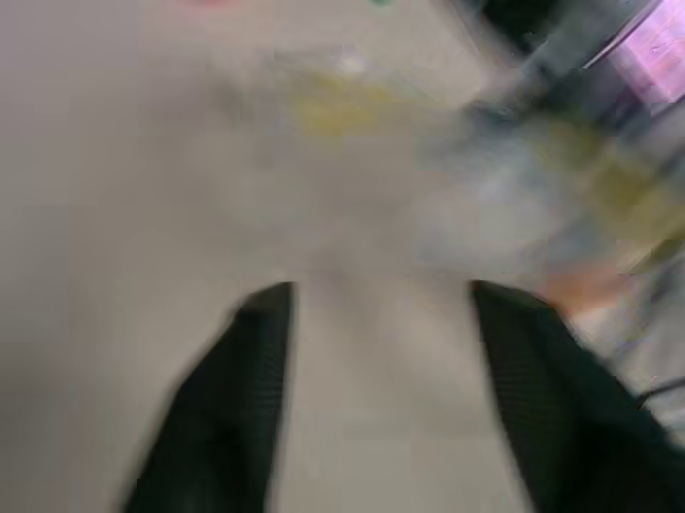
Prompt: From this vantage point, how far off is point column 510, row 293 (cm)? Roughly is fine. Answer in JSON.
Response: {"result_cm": 9}

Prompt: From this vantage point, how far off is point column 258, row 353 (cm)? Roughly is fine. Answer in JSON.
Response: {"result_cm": 7}

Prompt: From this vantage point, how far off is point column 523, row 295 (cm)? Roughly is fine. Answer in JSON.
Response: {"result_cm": 8}

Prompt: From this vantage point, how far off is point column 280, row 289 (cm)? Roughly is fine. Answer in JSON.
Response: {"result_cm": 9}

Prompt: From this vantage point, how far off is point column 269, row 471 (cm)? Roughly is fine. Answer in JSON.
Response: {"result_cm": 8}

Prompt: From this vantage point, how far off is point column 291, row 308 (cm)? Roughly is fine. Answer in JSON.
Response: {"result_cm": 9}

